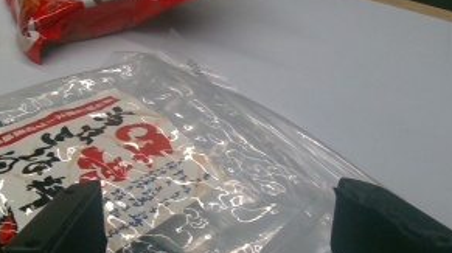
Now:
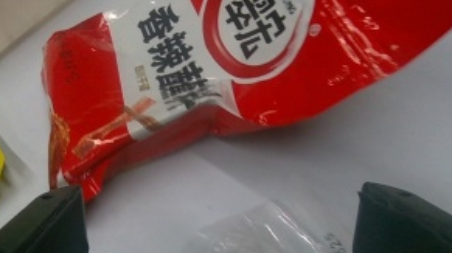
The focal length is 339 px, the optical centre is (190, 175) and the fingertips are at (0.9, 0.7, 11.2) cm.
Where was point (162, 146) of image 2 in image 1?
[100, 24]
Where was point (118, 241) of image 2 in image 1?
[68, 71]
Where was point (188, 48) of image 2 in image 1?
out of view
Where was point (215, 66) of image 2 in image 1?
out of view
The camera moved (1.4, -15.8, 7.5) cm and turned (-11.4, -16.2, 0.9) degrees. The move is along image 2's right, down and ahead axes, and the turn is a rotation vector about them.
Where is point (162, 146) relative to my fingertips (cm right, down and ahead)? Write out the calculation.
In image 1: (100, 24)
Lens distortion: small
Without the rotation = (100, 24) rotated by (11.4, 16.2, -0.9) degrees = (191, -58)
Parallax in y = -58 - 146 = -204 px
Pixels from centre = -58 - 175 = -233 px
Depth = (focal length * move down - pixels from centre * move ahead) / parallax = (339 * (-15.8) - (-233) * 7.5) / (-204) = (-5356.2 - (-1747.5)) / (-204) = -3608.7 / (-204) = 17.7 cm
Right of the camera = (x - centre x) * depth / focal length = (162 - 190) * 17.7 / 339 = -1.5 cm
Down from the camera = (y - centre y) * depth / focal length = (146 - 175) * 17.7 / 339 = -1.5 cm
Offset = (right, down, depth) - fingertips = (-1.5, -1.5, 17.7) - (0.9, 0.7, 11.2) = (-2.4, -2.2, 6.5) cm
Is that point where the fingertips would close? no
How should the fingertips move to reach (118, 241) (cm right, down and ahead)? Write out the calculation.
In image 1: (68, 71)
Lens distortion: small
Without the rotation = (68, 71) rotated by (11.4, 16.2, -0.9) degrees = (161, 2)
Parallax in y = 2 - 241 = -239 px
Pixels from centre = 2 - 175 = -173 px
Depth = (focal length * move down - pixels from centre * move ahead) / parallax = (339 * (-15.8) - (-173) * 7.5) / (-239) = (-5356.2 - (-1297.5)) / (-239) = -4058.7 / (-239) = 17.0 cm
Right of the camera = (x - centre x) * depth / focal length = (118 - 190) * 17.0 / 339 = -3.6 cm
Down from the camera = (y - centre y) * depth / focal length = (241 - 175) * 17.0 / 339 = 3.3 cm
Offset = (right, down, depth) - fingertips = (-3.6, 3.3, 17.0) - (0.9, 0.7, 11.2) = (-4.5, 2.6, 5.8) cm
Is that point where the fingertips would close? no
